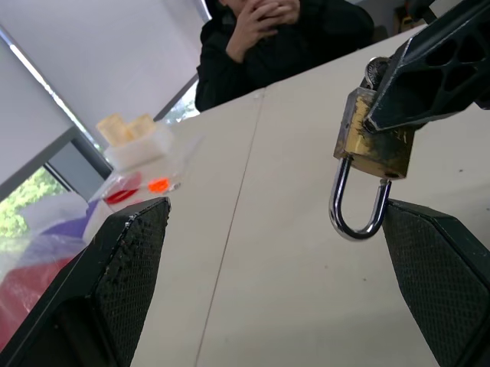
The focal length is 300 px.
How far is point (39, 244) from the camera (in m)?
0.337
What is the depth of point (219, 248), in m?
0.320
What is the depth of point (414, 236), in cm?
8.0
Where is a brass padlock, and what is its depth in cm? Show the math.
Pixel: (380, 154)
Edge pixels: (341, 125), (412, 142)
Apparent span = √((412 − 341)² + (142 − 125)²) = 73 px
Actual span ≈ 2.2 cm
Distance = focal length × actual span / apparent span = 300 × 2.2 / 73 = 9.0 cm
